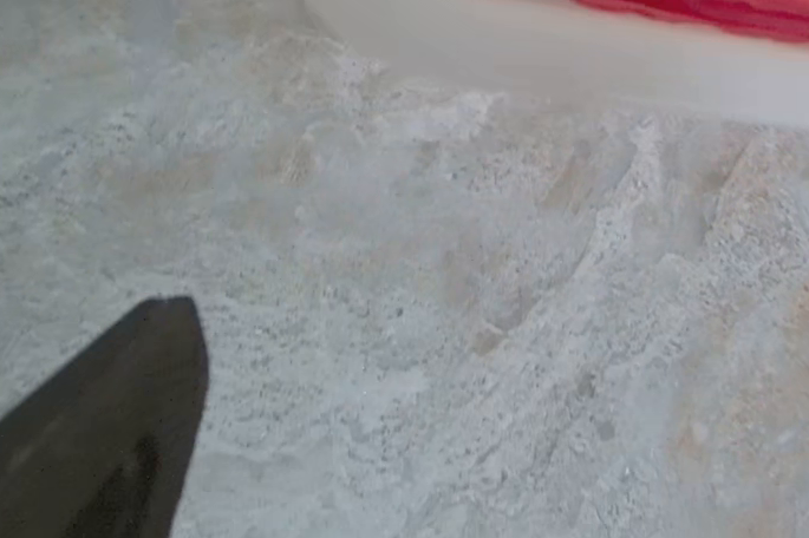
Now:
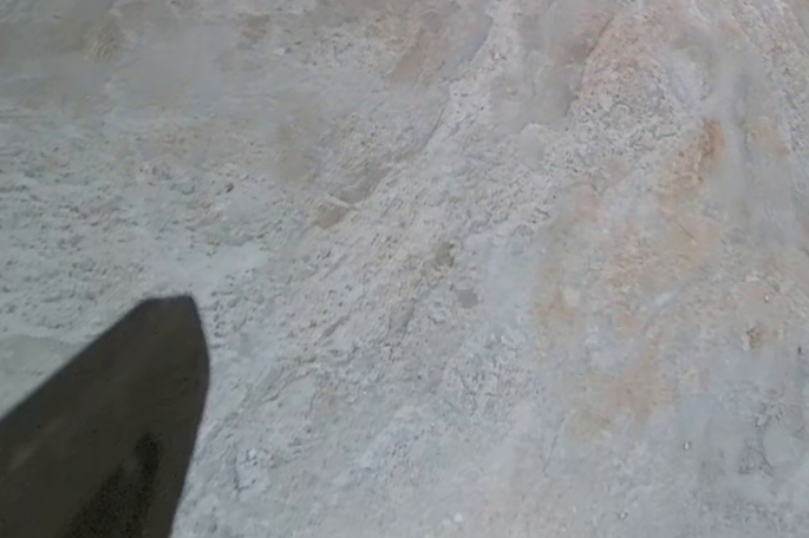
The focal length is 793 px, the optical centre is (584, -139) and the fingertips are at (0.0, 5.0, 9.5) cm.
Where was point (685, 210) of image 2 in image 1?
[808, 346]
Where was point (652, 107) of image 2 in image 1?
[780, 239]
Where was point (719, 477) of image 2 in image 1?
out of view
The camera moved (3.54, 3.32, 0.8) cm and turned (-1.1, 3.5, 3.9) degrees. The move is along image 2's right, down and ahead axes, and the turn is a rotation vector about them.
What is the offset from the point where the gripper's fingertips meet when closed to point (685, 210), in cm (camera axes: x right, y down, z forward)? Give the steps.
Same point in image 1: (808, 346)
Lens distortion: small
Without the rotation = (808, 346) rotated by (1.1, -3.5, -3.9) degrees = (785, 303)
Parallax in x = 785 - 685 = 100 px
Pixels from centre = 785 - 584 = 201 px
Depth = (focal length × move right - pixels from centre × move ahead) / parallax = (793 × 3.54 - 201 × 0.8) / 100 = (2807.22 - 160.8) / 100 = 2646.42 / 100 = 26.5 cm
Right of the camera ≈ 3.4 cm
Down from the camera ≈ 10.9 cm
From the fingertips = (right, down, depth) - fingertips = (3.4, 10.9, 26.5) - (0.0, 5.0, 9.5) = (3.4, 5.9, 17.0) cm
Between the fingers? no
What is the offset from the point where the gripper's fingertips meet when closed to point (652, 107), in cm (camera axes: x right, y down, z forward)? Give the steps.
Same point in image 1: (780, 239)
Lens distortion: small
Without the rotation = (780, 239) rotated by (1.1, -3.5, -3.9) degrees = (752, 203)
Parallax in x = 752 - 652 = 100 px
Pixels from centre = 752 - 584 = 168 px
Depth = (focal length × move right - pixels from centre × move ahead) / parallax = (793 × 3.54 - 168 × 0.8) / 100 = (2807.22 - 134.4) / 100 = 2672.82 / 100 = 26.7 cm
Right of the camera ≈ 2.3 cm
Down from the camera ≈ 7.8 cm
From the fingertips = (right, down, depth) - fingertips = (2.3, 7.8, 26.7) - (0.0, 5.0, 9.5) = (2.3, 2.8, 17.2) cm
Between the fingers? no
